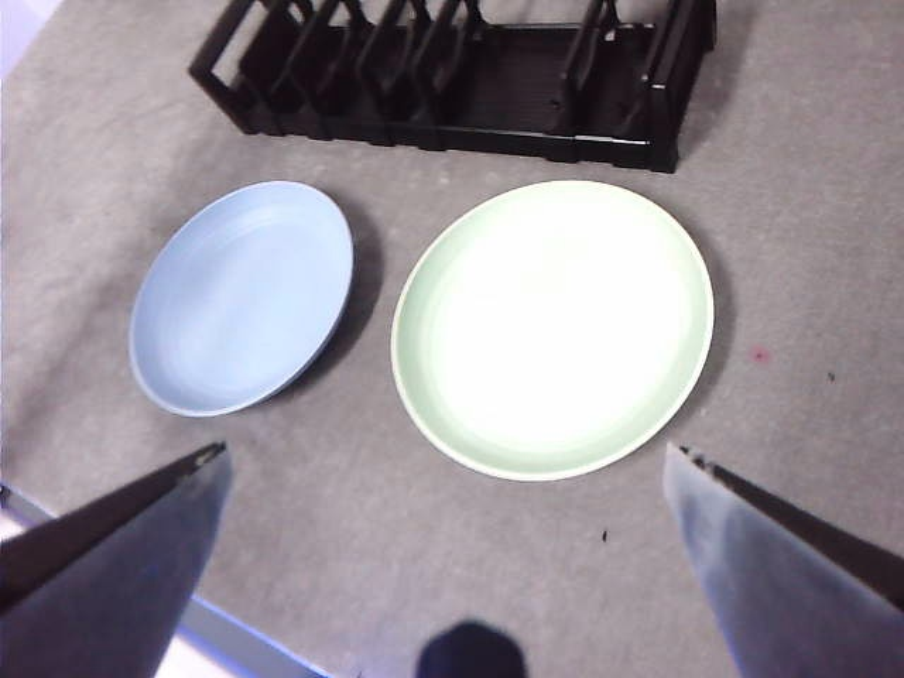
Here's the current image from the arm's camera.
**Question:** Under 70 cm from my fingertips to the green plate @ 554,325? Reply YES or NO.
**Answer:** YES

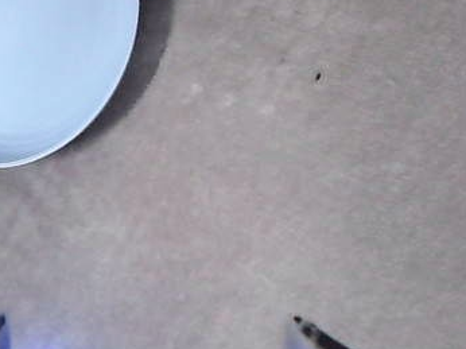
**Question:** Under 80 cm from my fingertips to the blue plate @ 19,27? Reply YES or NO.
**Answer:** YES

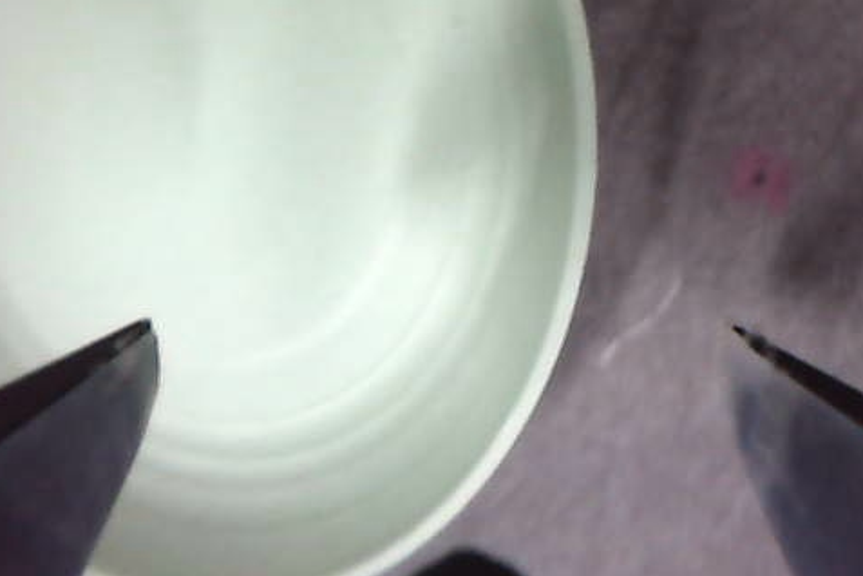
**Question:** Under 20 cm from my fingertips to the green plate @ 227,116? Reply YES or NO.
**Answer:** YES

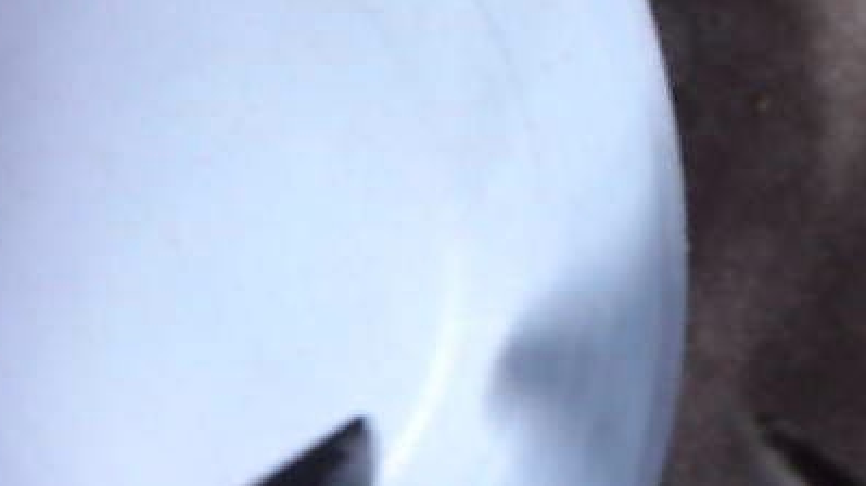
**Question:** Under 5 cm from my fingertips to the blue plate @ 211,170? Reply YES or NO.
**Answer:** NO

